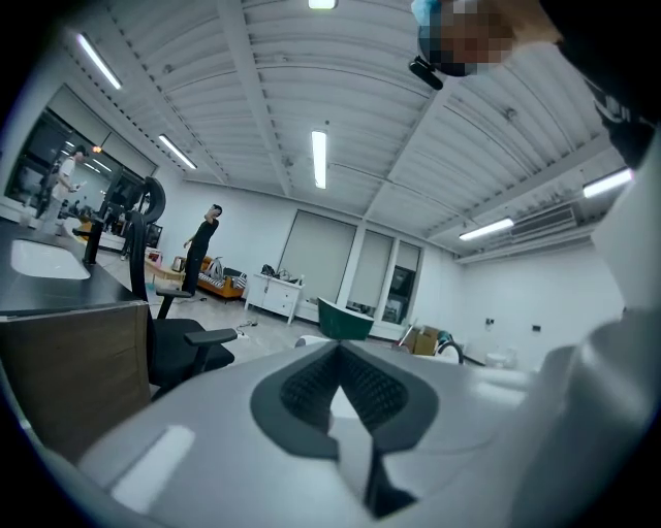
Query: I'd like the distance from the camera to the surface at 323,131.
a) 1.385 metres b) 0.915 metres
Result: a
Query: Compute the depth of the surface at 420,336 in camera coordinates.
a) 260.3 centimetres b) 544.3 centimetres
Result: a
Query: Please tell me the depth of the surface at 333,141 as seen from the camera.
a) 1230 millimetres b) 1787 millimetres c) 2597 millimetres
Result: b
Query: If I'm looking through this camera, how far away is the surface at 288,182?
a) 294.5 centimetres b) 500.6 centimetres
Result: a
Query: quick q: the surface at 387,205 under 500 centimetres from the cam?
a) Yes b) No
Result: a
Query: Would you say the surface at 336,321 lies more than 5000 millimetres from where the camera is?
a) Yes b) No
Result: b
